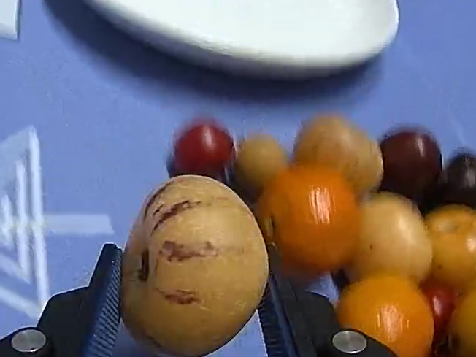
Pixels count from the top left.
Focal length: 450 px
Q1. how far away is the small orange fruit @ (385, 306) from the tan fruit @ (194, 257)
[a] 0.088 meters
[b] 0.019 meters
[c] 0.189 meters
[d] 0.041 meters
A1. [a]

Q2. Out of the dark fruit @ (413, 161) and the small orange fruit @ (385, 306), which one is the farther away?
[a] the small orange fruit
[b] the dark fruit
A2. [b]

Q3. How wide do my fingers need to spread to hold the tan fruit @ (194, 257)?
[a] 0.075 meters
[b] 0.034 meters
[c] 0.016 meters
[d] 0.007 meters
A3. [b]

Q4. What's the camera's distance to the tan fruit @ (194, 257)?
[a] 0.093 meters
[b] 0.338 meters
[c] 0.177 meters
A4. [a]

